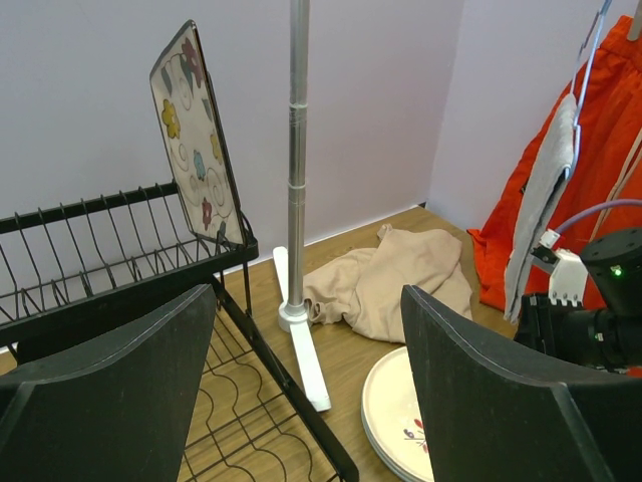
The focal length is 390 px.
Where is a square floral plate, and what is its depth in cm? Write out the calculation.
Location: (179, 79)
Edges: (170, 41), (217, 238)
Apparent span = √((217 - 170)² + (238 - 41)²) = 203 px
Real span ≈ 20.9 cm
Distance = focal length × real span / apparent span = 390 × 20.9 / 203 = 40.2 cm
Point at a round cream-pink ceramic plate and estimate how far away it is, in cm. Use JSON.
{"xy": [388, 399], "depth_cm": 52.1}
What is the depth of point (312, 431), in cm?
46.4
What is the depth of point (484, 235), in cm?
88.9
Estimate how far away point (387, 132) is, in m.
0.84
